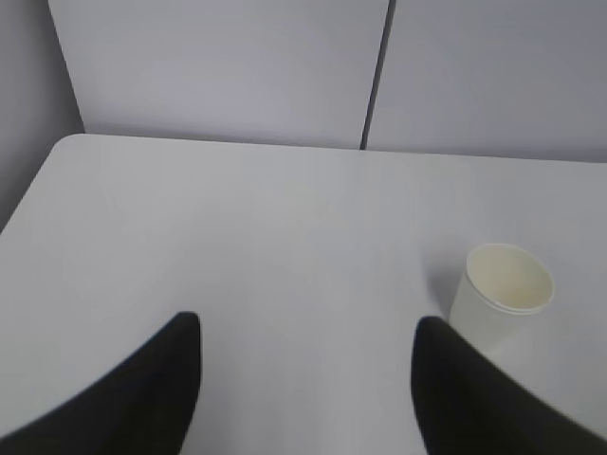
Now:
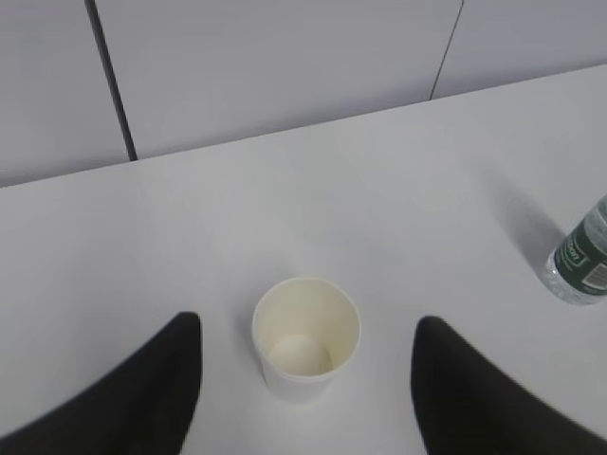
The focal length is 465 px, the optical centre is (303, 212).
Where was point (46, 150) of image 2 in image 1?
[309, 127]
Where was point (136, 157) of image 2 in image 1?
[364, 148]
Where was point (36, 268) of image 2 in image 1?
[290, 202]
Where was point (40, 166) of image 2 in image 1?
[299, 138]
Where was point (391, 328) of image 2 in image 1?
[563, 322]
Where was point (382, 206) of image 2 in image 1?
[569, 231]
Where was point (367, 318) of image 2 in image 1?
[542, 309]
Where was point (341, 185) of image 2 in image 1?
[533, 206]
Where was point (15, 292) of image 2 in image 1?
[276, 212]
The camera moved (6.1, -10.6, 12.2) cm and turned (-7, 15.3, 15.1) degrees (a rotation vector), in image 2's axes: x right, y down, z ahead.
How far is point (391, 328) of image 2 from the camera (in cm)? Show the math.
In image 1: (563, 322)
Lens distortion: small
Corrected for the turn = (563, 322) rotated by (7, -15.3, -15.1) degrees = (427, 208)
Disparity in y = 208 - 328 = -120 px
Pixels from centre = 208 - 212 = -4 px
Depth = (focal length * move down - pixels from centre * move ahead) / disparity = (465 * (-10.6) - (-4) * 12.2) / (-120) = (-4929 - (-48.8)) / (-120) = -4880.2 / (-120) = 40.7 cm
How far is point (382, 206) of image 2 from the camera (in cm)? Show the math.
In image 1: (569, 231)
Lens distortion: small
Corrected for the turn = (569, 231) rotated by (7, -15.3, -15.1) degrees = (415, 127)
Disparity in y = 127 - 206 = -79 px
Pixels from centre = 127 - 212 = -85 px
Depth = (focal length * move down - pixels from centre * move ahead) / disparity = (465 * (-10.6) - (-85) * 12.2) / (-79) = (-4929 - (-1037)) / (-79) = -3892 / (-79) = 49.3 cm
